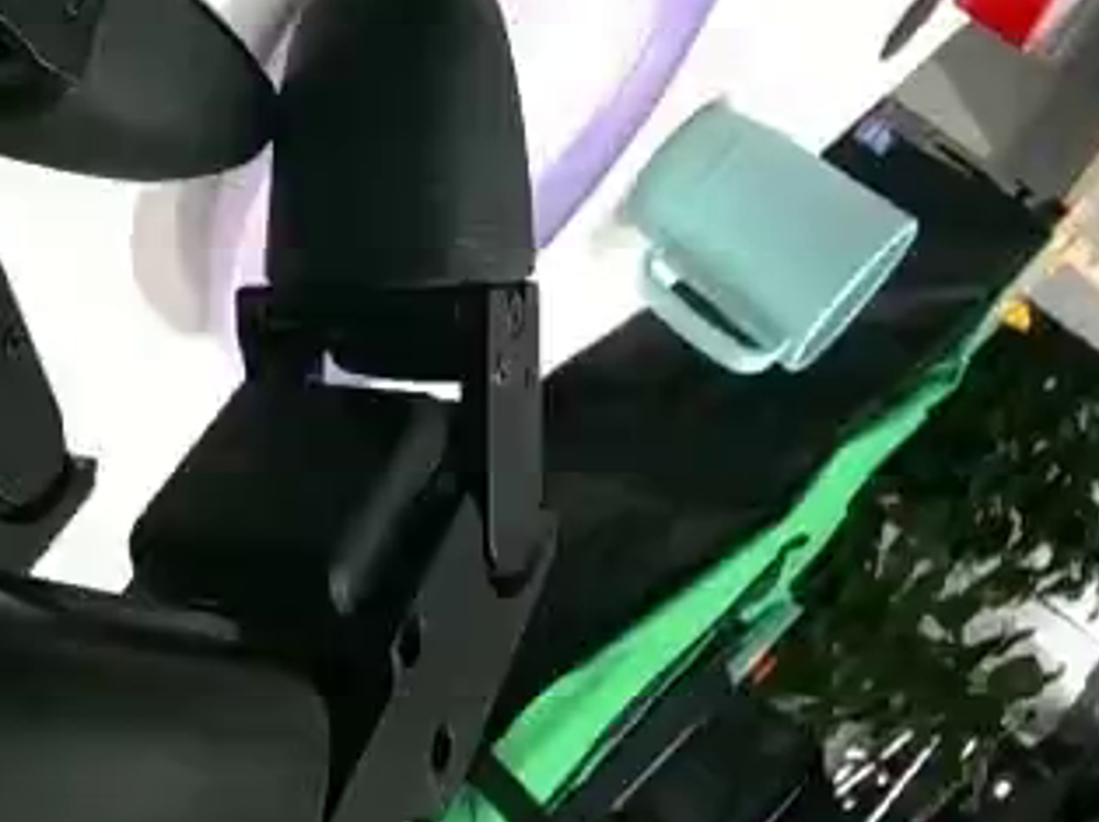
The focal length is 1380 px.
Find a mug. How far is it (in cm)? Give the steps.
Pixel: (771, 246)
Edges: (687, 342), (811, 155)
Span in the image = √((811 - 687)² + (342 - 155)²) = 224 px
Actual span ≈ 9.3 cm
Distance from the camera = focal length · actual span / span in the image = 1380 · 9.3 / 224 = 57.3 cm
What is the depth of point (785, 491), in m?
1.025
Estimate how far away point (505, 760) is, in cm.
93.1
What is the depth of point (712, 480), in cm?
101.0
